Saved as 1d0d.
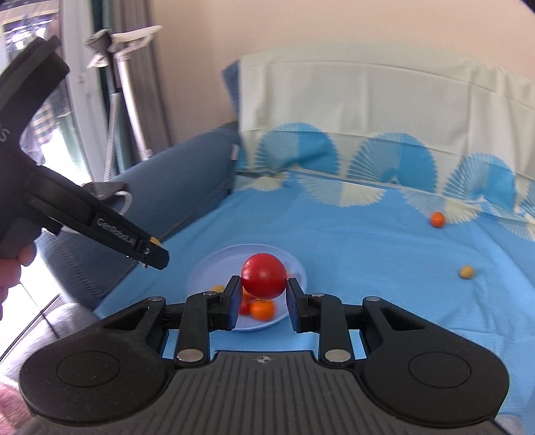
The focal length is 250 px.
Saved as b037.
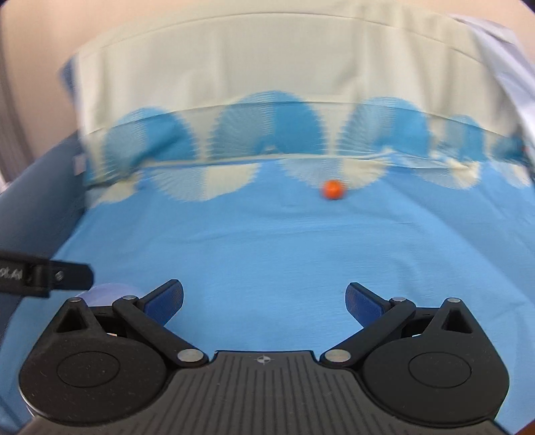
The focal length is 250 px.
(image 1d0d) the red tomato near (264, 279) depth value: 5 inches
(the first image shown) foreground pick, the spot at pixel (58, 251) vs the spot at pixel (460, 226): The spot at pixel (58, 251)
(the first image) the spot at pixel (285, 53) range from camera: 24 inches
